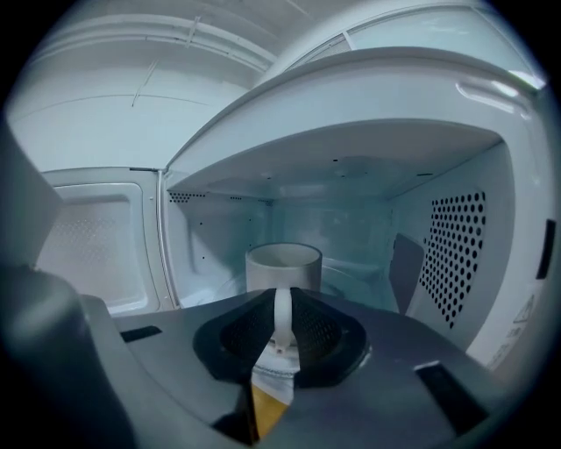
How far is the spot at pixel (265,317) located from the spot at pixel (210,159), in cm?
Around 12 cm, point to point.

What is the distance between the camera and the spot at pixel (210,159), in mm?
82 mm from the camera.

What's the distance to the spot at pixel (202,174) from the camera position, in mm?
That's 101 mm.

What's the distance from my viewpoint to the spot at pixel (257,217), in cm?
The depth is 33 cm.

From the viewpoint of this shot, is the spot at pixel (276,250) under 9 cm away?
nope

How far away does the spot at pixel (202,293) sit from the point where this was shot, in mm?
Roughly 197 mm.

